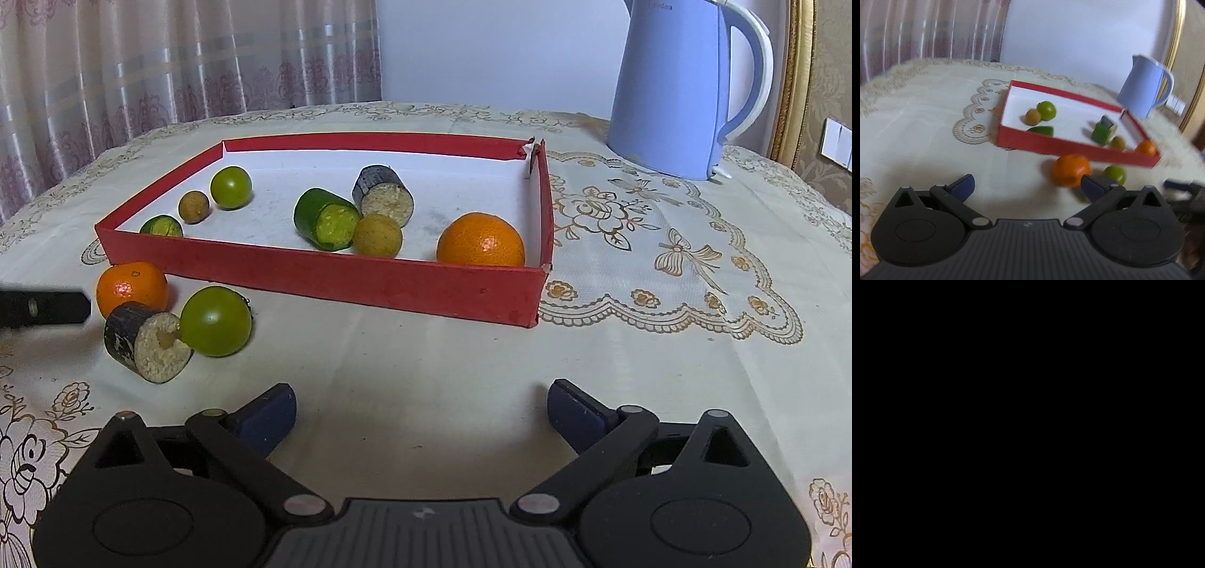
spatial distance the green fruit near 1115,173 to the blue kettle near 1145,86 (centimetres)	48.9
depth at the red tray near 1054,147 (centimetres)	21.5
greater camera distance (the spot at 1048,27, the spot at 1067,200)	spot at 1048,27
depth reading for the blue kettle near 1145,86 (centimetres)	46.6
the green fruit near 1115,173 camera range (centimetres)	18.5
